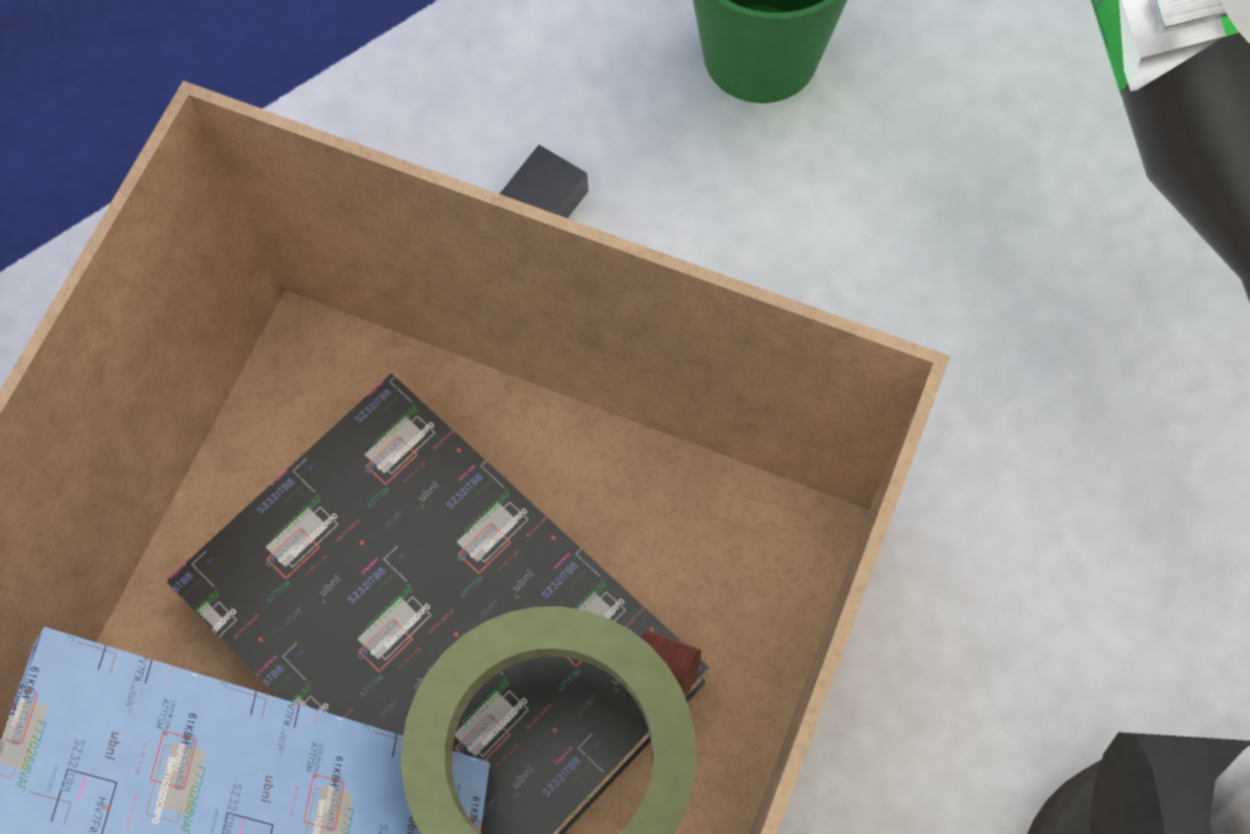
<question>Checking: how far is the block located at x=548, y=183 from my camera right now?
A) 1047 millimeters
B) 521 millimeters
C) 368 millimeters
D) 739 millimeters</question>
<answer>D) 739 millimeters</answer>
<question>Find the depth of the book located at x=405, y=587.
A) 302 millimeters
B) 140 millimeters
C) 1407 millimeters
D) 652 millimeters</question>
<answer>D) 652 millimeters</answer>
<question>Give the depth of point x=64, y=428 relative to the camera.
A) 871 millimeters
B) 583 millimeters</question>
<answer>B) 583 millimeters</answer>
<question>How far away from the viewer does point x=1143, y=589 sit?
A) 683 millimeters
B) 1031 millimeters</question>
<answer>A) 683 millimeters</answer>
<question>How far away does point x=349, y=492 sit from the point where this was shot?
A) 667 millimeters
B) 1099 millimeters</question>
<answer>A) 667 millimeters</answer>
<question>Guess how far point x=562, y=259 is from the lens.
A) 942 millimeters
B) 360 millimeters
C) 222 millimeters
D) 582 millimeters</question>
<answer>D) 582 millimeters</answer>
